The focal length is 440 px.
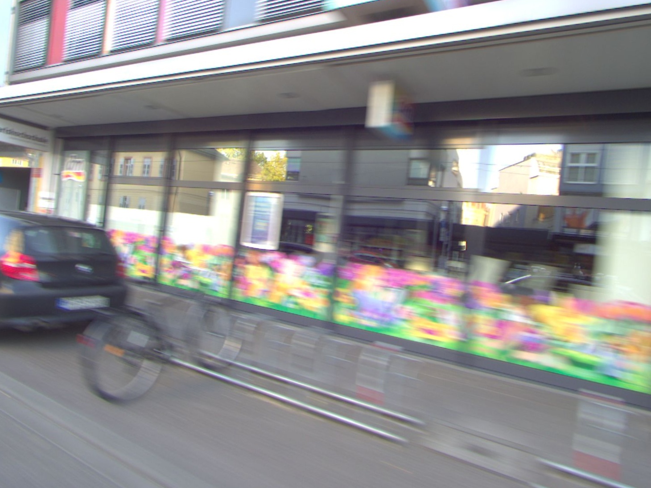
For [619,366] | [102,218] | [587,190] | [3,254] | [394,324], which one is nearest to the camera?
[3,254]

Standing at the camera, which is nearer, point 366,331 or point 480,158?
point 480,158

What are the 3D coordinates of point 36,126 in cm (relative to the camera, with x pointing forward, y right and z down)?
(1111, -719, -282)

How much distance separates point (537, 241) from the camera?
23831 mm

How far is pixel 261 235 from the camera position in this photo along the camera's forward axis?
25.7 feet

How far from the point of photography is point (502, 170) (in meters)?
7.50

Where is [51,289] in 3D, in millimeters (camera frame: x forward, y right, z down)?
(4808, -2979, 483)

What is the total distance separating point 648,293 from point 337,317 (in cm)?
401

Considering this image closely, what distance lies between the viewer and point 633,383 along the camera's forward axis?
484cm

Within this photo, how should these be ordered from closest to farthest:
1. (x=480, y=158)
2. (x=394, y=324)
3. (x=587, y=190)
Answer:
(x=480, y=158) → (x=394, y=324) → (x=587, y=190)

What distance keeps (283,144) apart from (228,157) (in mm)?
1388

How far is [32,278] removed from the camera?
471 cm

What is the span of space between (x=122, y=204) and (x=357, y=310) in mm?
7868

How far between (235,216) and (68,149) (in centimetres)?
597

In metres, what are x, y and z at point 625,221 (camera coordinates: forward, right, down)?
(5.06, 3.48, -0.25)

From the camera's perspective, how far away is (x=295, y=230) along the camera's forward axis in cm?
1689

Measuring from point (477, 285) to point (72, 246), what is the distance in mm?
5202

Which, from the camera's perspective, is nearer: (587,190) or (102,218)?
(587,190)

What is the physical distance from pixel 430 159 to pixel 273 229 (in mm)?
2897

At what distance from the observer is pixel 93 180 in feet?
35.6

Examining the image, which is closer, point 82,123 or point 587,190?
point 587,190

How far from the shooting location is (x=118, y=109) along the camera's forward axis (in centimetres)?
855

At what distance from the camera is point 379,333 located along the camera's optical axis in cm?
647
